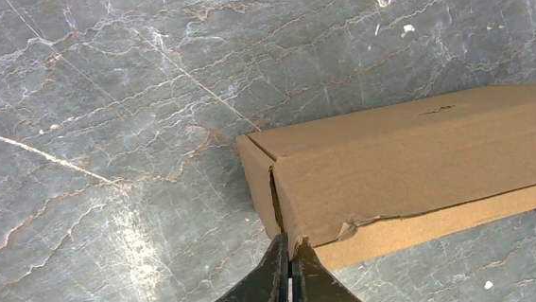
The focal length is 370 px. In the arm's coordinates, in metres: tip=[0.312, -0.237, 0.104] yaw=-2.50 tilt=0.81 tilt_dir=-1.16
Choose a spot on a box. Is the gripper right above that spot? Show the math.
Box: pixel (423, 168)
Going straight down, the gripper lands at: (258, 215)
Error right in the image ~ 0.064 m
Error up in the image ~ 0.031 m
Image right, in the arm's axes = (cos(yaw), sin(yaw)) = (cos(-2.50), sin(-2.50)) = (-0.801, -0.598)
Image up, in the arm's axes = (-sin(yaw), cos(yaw)) = (0.598, -0.801)
Move = error right * image right + error up * image up = 0.064 * (-0.801, -0.598) + 0.031 * (0.598, -0.801) = (-0.033, -0.063) m
Target = tip + move = (0.312, -0.237) + (-0.033, -0.063) = (0.279, -0.300) m
Distance to move = sqrt((-0.033)**2 + (-0.063)**2) = 0.071 m
Lined up (within 0.02 m)? 0.071 >= 0.02, so no
